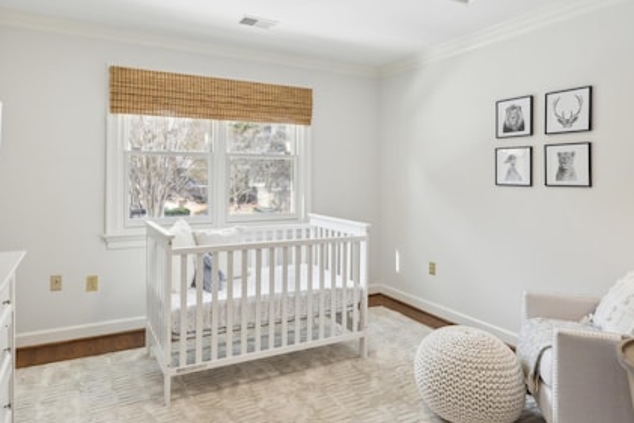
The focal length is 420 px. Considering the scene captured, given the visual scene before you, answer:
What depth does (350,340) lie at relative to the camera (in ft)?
10.2

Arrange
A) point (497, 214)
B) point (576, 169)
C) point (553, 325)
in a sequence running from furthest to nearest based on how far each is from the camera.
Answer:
point (497, 214) > point (576, 169) > point (553, 325)

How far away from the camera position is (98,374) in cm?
255

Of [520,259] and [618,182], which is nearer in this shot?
[618,182]

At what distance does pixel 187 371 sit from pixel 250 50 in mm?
2581

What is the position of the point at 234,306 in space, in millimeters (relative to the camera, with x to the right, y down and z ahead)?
(-500, 554, 2516)

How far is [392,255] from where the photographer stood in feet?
14.2

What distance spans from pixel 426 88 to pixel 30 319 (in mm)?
3662

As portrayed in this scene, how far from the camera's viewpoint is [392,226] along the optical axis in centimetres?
430

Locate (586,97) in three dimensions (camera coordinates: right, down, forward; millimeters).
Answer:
(1662, -723, 2691)

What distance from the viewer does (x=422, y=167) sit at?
12.8ft

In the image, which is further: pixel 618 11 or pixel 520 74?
pixel 520 74

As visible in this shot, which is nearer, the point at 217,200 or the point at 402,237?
the point at 217,200

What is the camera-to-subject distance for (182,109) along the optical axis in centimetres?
326

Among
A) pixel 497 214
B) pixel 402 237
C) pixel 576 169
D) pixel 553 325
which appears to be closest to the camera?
pixel 553 325

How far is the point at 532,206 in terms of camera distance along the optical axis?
3059mm

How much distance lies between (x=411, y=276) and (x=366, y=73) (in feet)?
6.74

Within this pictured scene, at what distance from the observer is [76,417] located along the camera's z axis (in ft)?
6.93

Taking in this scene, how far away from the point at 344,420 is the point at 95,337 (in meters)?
1.98

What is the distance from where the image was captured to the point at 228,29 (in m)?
3.05

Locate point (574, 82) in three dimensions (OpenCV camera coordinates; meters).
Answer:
(1.64, -0.84, 2.76)

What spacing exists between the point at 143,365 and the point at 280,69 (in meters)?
2.63

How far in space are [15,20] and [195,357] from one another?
2556mm
